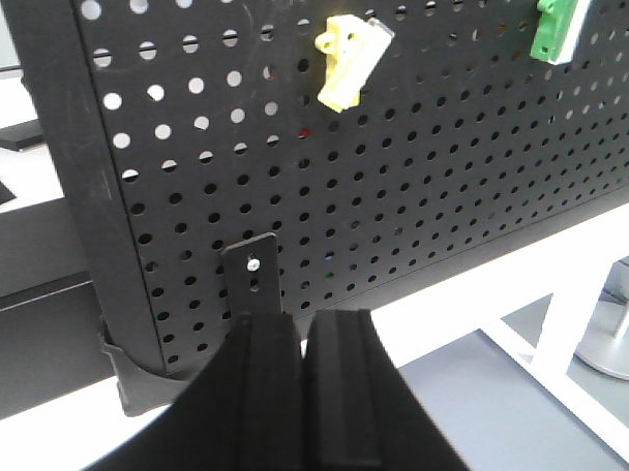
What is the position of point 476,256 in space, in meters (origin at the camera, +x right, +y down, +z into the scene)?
(0.114, 0.015, 0.365)

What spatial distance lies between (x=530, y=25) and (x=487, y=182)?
0.311 ft

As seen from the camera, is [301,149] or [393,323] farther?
[393,323]

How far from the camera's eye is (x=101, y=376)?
0.293 meters

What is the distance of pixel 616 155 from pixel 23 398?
420 millimetres

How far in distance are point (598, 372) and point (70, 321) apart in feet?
4.643

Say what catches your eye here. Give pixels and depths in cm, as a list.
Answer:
- pale yellow switch (349, 59): 21.2 cm

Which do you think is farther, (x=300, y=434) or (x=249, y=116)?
(x=249, y=116)

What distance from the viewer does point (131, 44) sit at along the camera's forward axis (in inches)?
7.09

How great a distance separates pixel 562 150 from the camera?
0.344 metres

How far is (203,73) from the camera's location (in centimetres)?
19.8

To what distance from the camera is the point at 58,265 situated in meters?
0.257

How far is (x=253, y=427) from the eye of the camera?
7.3 centimetres

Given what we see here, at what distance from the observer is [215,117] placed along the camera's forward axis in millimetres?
211

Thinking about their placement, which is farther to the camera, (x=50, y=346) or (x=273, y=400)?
(x=50, y=346)

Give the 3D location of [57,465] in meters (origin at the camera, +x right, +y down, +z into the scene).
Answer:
(-0.129, 0.116, 0.259)

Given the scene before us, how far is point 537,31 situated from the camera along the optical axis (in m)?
0.268

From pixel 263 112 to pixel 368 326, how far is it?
0.463 ft
